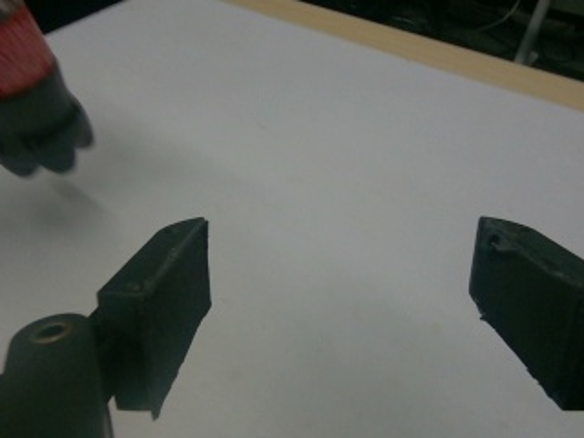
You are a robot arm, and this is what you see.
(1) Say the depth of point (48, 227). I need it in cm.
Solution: 29.9 cm
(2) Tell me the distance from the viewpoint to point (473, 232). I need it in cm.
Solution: 27.4 cm
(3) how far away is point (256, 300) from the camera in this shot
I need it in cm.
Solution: 25.1 cm
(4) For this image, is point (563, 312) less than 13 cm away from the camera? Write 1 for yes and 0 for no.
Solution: 1
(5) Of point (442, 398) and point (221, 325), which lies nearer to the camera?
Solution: Point (442, 398)
